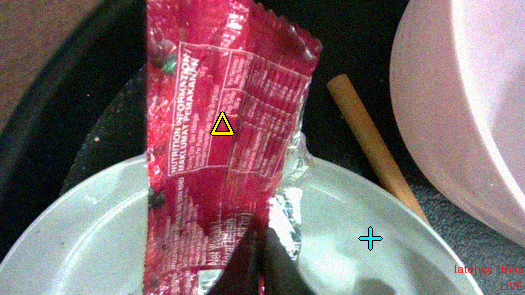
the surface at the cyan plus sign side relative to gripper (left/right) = right
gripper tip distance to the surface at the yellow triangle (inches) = 2
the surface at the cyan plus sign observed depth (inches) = 4
